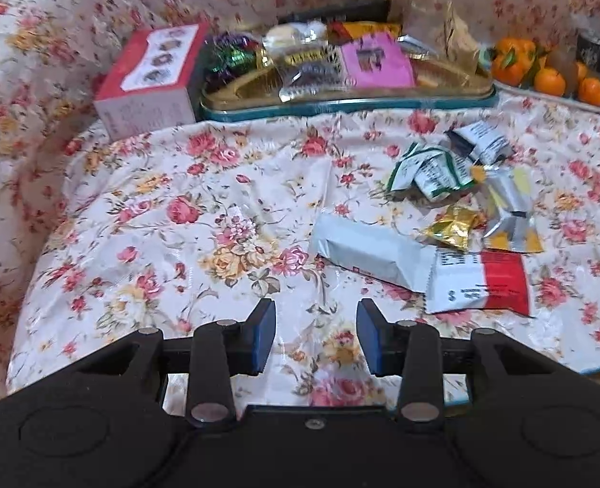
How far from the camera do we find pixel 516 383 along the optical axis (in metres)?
0.063

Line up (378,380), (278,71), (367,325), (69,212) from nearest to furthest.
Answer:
(367,325) < (378,380) < (69,212) < (278,71)

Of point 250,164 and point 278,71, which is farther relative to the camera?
point 278,71

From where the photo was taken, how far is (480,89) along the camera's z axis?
29.2cm

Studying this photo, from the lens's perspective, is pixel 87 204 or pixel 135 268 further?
pixel 87 204

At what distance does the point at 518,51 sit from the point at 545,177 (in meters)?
0.202

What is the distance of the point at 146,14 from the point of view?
0.345 meters

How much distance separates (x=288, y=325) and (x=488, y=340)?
0.136m

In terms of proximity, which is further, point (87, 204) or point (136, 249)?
point (87, 204)

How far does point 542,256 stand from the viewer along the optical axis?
0.211 meters

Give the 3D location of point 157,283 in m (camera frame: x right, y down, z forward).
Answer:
(-0.096, 0.027, 0.227)

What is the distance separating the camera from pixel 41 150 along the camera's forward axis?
0.893 ft

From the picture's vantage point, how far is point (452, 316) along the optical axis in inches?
7.86

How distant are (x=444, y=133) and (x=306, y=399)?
23.2 cm

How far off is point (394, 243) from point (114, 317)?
18.8 centimetres

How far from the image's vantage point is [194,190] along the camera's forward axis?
0.898 ft

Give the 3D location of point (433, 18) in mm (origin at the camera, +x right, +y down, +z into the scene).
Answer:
(166, -283, 361)

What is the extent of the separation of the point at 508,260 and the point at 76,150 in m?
0.410

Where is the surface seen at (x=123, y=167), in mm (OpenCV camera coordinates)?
(-169, -70, 305)

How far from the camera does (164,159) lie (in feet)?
1.000

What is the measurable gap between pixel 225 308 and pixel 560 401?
0.190m

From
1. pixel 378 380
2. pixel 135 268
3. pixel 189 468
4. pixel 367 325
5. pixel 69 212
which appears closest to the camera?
pixel 189 468

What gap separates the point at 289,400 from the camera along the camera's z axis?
18.2 cm
